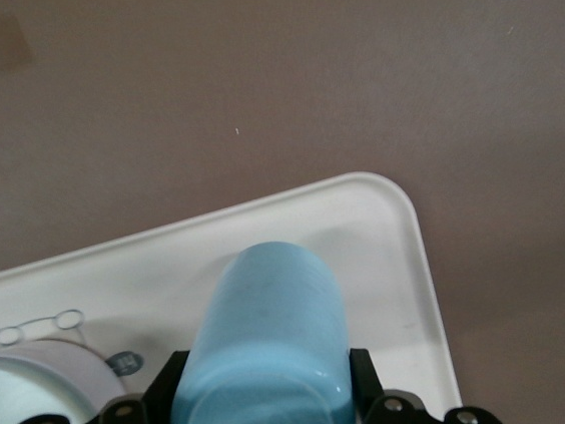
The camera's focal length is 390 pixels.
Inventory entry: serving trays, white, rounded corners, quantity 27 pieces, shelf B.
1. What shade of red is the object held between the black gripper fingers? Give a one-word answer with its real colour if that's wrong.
Blue
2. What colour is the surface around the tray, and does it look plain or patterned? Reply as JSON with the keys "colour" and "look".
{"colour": "brown", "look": "plain"}
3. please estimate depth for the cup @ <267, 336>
0.119m
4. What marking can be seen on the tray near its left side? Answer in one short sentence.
There is a line drawing that looks like a pair of glasses, with a dark oval near it.
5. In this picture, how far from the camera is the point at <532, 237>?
0.233m
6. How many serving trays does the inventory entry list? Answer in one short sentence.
The entry lists 27 pieces.
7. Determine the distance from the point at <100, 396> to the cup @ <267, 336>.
0.151m
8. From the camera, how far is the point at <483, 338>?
0.240m
